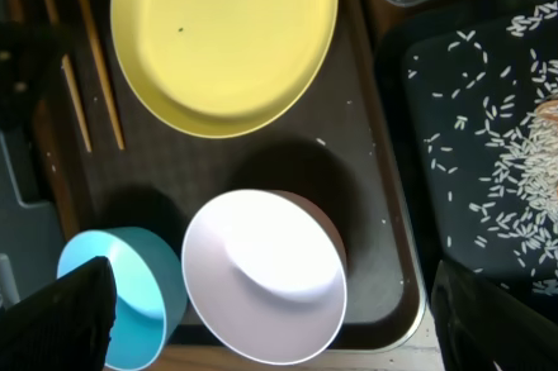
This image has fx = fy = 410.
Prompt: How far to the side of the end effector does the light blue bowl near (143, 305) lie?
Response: left by 11.7 centimeters

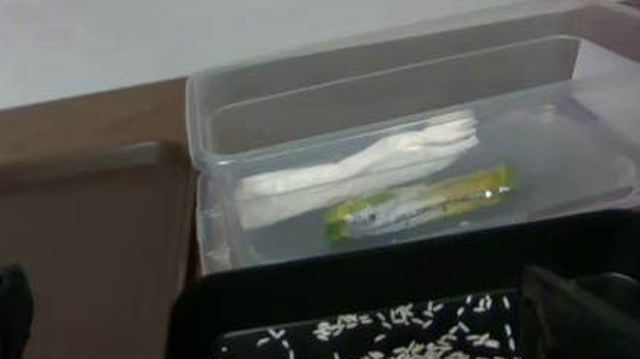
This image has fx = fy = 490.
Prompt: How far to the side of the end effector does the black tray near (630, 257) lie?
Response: right by 20.2 centimeters

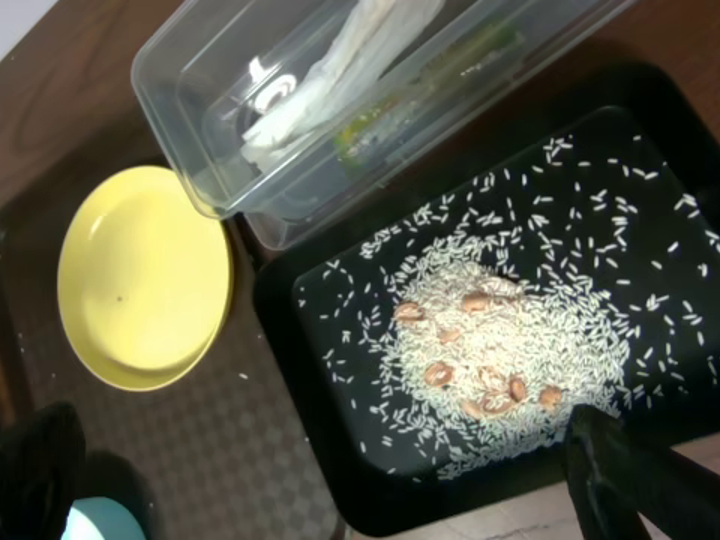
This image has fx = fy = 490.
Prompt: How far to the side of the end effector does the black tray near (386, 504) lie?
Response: right by 4.5 centimeters

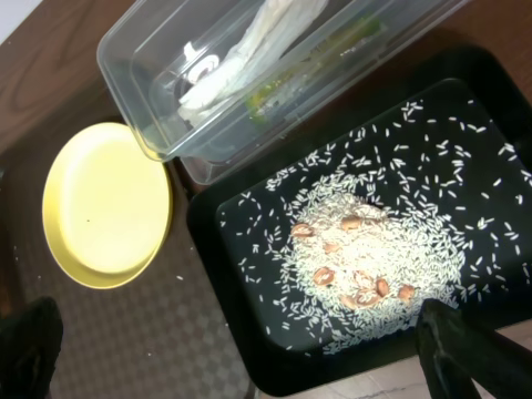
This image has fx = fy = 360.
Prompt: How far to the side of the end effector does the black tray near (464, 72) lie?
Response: right by 17.6 centimeters

